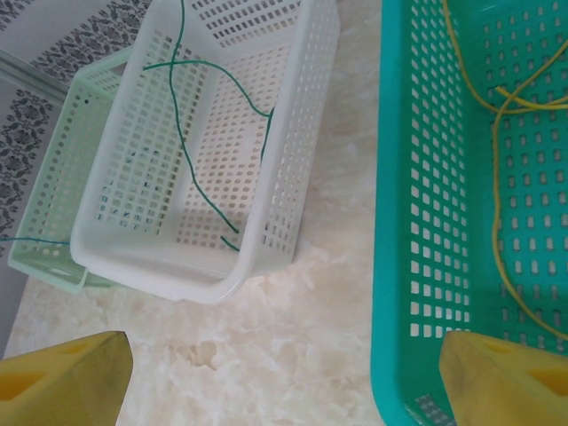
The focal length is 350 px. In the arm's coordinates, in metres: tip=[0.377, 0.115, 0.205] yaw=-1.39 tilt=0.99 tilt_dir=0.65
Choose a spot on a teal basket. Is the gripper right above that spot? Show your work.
Teal basket: at (438, 284)
Where the gripper would land: (394, 352)
Gap right in the image ≈ 0.016 m
Gap up in the image ≈ 0.036 m
Image right, in the arm's axes = (cos(yaw), sin(yaw)) = (cos(-1.39), sin(-1.39)) = (0.180, -0.984)
Image up, in the arm's axes = (-sin(yaw), cos(yaw)) = (0.984, 0.180)
Move = gap right × image right + gap up × image up = 0.016 × (0.180, -0.984) + 0.036 × (0.984, 0.180) = (0.038, -0.009) m
Goal = tip + move = (0.377, 0.115) + (0.038, -0.009) = (0.415, 0.106) m
Distance to move = √(0.038² + (-0.009)²) = 0.039 m
Lined up (within 0.02 m)? 0.039 ≥ 0.02, so no
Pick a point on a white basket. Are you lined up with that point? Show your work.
White basket: at (146, 232)
Where the gripper would land: (394, 352)
Gap right in the image ≈ -0.302 m
Gap up in the image ≈ 0.139 m
Image right, in the arm's axes = (cos(yaw), sin(yaw)) = (cos(-1.39), sin(-1.39)) = (0.180, -0.984)
Image up, in the arm's axes = (-sin(yaw), cos(yaw)) = (0.984, 0.180)
Move = gap right × image right + gap up × image up = -0.302 × (0.180, -0.984) + 0.139 × (0.984, 0.180) = (0.082, 0.322) m
Goal = tip + move = (0.377, 0.115) + (0.082, 0.322) = (0.459, 0.437) m
Distance to move = √(0.082² + 0.322²) = 0.332 m
Lined up (within 0.02 m)? 0.332 ≥ 0.02, so no
